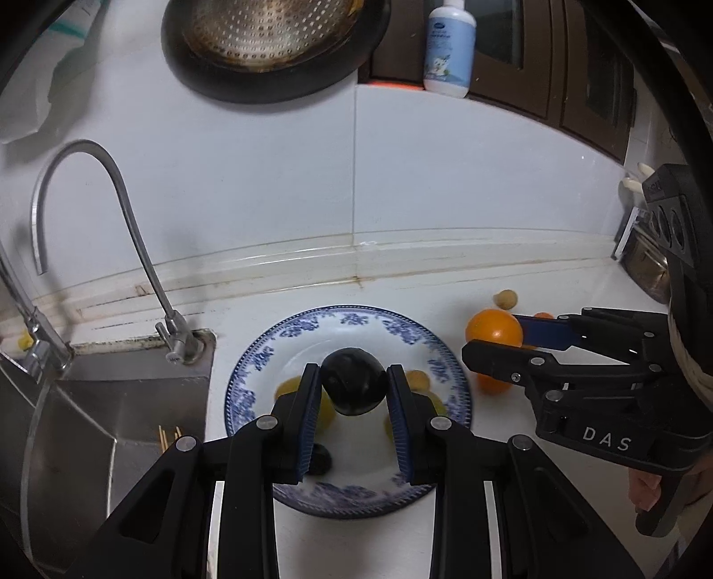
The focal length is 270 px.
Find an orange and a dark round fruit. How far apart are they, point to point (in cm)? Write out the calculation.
Orange: at (498, 326), depth ≈ 14.2 cm
Dark round fruit: at (352, 377), depth ≈ 10.8 cm
Difference across the image ≈ 8.5 cm
Depth difference = 14.2 - 10.8 = 3.4 cm
Total distance = √(difference across the image² + depth difference²) = √(8.5² + 3.4²) = 9.2 cm
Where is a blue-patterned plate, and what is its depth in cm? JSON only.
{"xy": [365, 483], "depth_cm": 16.9}
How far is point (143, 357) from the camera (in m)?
0.27
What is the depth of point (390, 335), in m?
0.28
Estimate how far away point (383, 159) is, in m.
0.28
